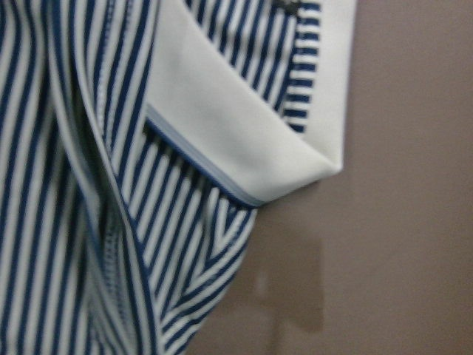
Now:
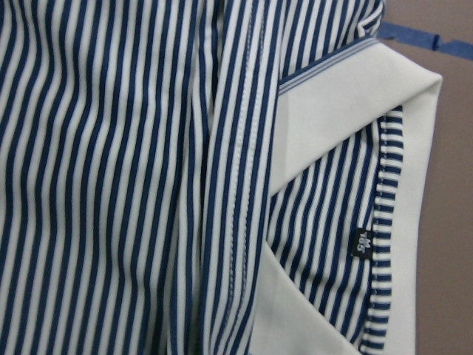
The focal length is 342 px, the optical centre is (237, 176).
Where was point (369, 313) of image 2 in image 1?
[292, 76]
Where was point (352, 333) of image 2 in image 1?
[274, 99]
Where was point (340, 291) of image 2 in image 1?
[261, 52]
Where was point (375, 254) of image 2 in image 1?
[302, 10]
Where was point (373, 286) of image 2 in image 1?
[297, 44]
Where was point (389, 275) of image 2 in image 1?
[318, 34]
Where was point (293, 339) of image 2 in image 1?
[203, 94]
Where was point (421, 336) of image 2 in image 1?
[356, 118]
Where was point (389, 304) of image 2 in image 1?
[314, 65]
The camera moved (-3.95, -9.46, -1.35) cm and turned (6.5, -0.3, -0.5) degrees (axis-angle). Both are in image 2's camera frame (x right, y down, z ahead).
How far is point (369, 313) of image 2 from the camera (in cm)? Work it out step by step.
Match in image 1: (292, 76)
Lens distortion: small
With the camera's turn undone = (292, 76) rotated by (-6.5, 0.3, 0.5) degrees = (293, 117)
Disparity in y = 117 - 313 = -196 px
Pixels from centre = 117 - 176 = -59 px
Depth = (focal length * move down - pixels from centre * move ahead) / disparity = (342 * (-9.46) - (-59) * (-1.35)) / (-196) = (-3235.32 - 79.65) / (-196) = -3314.97 / (-196) = 16.9 cm
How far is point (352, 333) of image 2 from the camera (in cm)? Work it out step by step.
Match in image 1: (274, 99)
Lens distortion: small
With the camera's turn undone = (274, 99) rotated by (-6.5, 0.3, 0.5) degrees = (276, 139)
Disparity in y = 139 - 333 = -194 px
Pixels from centre = 139 - 176 = -37 px
Depth = (focal length * move down - pixels from centre * move ahead) / disparity = (342 * (-9.46) - (-37) * (-1.35)) / (-194) = (-3235.32 - 49.95) / (-194) = -3285.27 / (-194) = 16.9 cm
